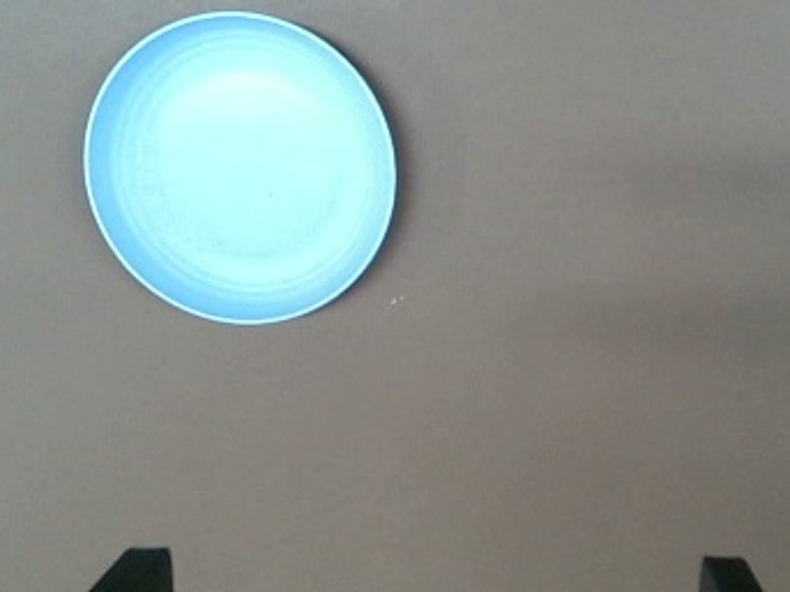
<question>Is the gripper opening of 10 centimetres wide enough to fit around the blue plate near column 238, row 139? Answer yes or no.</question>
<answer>No</answer>
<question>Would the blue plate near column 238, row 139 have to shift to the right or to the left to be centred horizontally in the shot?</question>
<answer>Right</answer>
